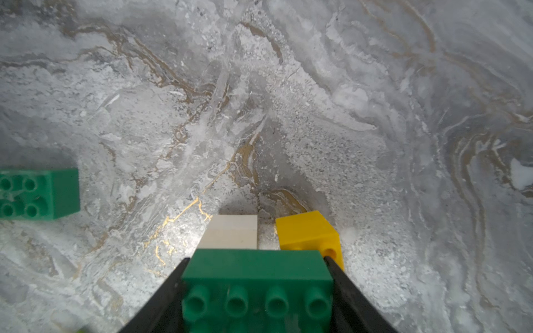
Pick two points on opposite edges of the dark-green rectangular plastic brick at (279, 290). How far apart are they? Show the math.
Real size ≈ 5.4 cm
Edges: (186, 290), (332, 290)
Apparent size = 332 - 186 = 146 px
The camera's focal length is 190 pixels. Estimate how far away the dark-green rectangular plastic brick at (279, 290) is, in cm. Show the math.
Distance = focal length × real size / apparent size = 190 × 5.4 / 146 = 7.0 cm
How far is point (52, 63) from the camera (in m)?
0.121
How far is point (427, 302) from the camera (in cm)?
12.9
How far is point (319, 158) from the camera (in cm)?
12.2
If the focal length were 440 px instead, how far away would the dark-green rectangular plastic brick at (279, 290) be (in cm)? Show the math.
Distance = focal length × real size / apparent size = 440 × 5.4 / 146 = 16.3 cm
